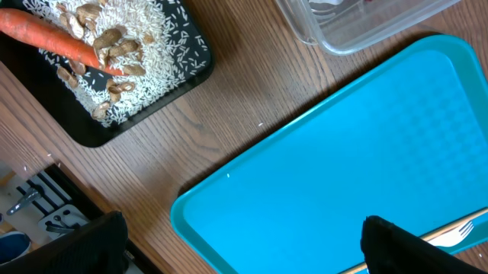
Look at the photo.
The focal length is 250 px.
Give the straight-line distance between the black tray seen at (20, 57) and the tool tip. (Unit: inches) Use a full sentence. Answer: The Euclidean distance from the gripper fingertips to the black tray seen at (20, 57) is 13.0in.
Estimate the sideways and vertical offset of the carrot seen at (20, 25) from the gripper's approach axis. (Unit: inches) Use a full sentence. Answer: To line the gripper up with the carrot seen at (20, 25) in its own frame, it should move 8.8in left and 2.6in up.
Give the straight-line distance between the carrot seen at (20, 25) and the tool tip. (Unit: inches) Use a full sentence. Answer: The Euclidean distance from the gripper fingertips to the carrot seen at (20, 25) is 12.0in.
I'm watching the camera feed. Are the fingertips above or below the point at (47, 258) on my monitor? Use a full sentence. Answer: The fingertips appear above the point at (47, 258) in the frame.
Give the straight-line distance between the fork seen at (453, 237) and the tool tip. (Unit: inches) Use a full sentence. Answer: The Euclidean distance from the gripper fingertips to the fork seen at (453, 237) is 16.0in.
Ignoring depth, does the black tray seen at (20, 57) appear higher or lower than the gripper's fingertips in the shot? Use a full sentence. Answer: In the shot, the black tray seen at (20, 57) appears higher than the gripper's fingertips.
